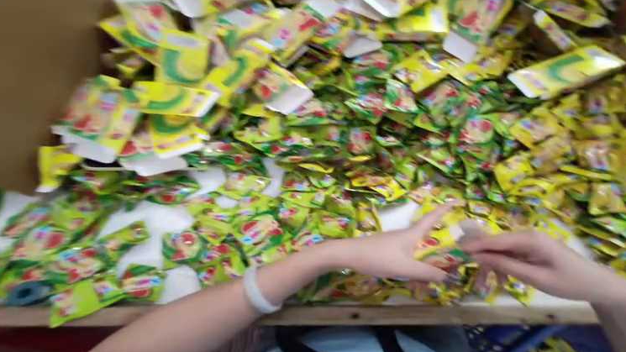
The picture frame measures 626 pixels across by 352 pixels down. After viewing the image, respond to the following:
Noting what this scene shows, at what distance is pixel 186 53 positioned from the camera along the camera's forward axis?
1.216 ft

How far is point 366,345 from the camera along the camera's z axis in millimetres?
318

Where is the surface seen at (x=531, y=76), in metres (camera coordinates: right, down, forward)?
(0.294, -0.178, 0.315)

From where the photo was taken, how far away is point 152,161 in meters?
0.365

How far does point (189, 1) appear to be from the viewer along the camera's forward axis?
1.223 ft

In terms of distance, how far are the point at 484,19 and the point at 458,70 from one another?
0.288 feet

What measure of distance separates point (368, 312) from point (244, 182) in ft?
0.874

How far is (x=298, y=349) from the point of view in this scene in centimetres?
33.4

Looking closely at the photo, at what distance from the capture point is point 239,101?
40.1 centimetres

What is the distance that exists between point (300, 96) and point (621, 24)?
456mm

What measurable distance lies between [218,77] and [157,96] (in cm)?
8.0

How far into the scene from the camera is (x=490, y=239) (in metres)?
0.223

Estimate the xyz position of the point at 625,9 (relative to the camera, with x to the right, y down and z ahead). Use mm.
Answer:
(410, -291, 286)

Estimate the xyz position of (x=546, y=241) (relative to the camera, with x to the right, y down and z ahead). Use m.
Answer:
(0.196, 0.072, 0.199)

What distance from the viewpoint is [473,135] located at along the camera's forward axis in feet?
1.133

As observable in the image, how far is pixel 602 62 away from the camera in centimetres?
28.4

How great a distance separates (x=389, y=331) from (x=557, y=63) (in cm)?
51.2
